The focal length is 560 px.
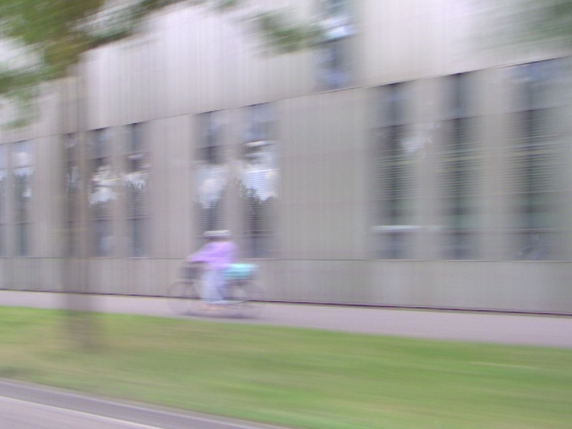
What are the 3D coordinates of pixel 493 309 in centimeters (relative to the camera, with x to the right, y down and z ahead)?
(408, 182, 1143)

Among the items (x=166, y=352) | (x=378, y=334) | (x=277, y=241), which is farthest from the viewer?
(x=277, y=241)

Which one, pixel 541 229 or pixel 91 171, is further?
pixel 91 171

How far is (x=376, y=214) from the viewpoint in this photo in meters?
12.6

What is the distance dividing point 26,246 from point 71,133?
11.8m

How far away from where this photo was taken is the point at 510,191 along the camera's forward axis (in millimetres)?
11479

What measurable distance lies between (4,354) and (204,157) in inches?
340

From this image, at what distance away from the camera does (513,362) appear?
7.36 metres

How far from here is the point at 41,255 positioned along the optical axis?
56.6 feet

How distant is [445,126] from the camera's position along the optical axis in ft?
39.9

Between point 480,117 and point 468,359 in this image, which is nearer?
point 468,359

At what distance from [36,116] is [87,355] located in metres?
4.37

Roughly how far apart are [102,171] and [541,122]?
456 inches

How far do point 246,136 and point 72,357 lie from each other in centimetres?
834

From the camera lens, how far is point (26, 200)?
1790 cm

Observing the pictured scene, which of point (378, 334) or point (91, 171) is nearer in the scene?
point (378, 334)

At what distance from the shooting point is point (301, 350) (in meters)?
8.06

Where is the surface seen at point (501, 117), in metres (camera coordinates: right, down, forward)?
(4.19, -1.80, 11.58)

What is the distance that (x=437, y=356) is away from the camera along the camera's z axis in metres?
7.29

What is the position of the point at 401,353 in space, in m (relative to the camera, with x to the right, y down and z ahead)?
(1.60, 1.87, 7.87)

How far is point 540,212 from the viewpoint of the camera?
37.3 feet

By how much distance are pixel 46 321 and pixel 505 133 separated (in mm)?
9659

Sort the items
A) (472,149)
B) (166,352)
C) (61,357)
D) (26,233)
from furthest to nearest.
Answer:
1. (26,233)
2. (472,149)
3. (166,352)
4. (61,357)
